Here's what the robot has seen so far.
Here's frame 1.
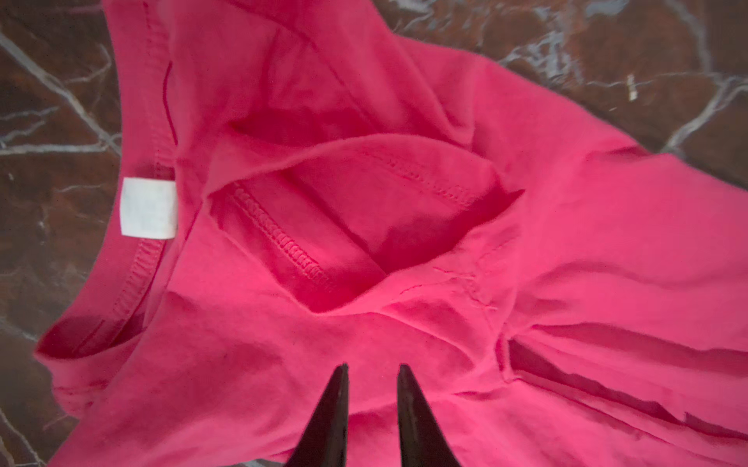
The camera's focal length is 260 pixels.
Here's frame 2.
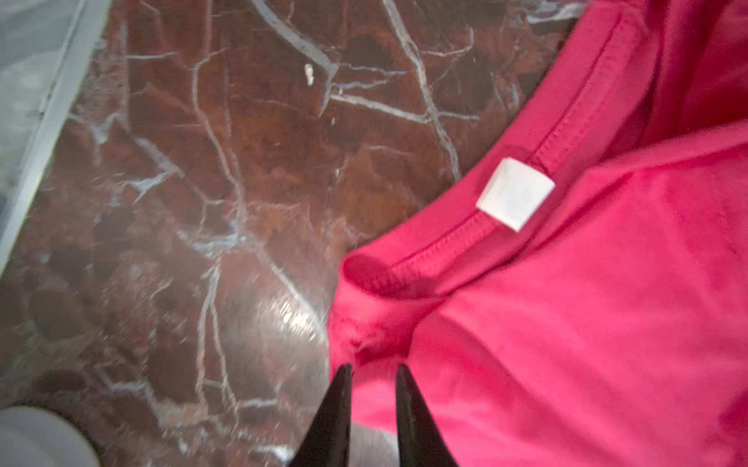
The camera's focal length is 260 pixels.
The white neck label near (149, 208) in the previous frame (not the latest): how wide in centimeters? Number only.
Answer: 2.6
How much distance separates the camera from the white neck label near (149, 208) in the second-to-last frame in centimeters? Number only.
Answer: 12.3
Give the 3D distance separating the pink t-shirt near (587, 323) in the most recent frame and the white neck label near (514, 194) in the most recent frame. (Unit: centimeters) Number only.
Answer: 7.1
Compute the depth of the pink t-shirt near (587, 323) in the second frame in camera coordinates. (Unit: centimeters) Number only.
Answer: 12.7
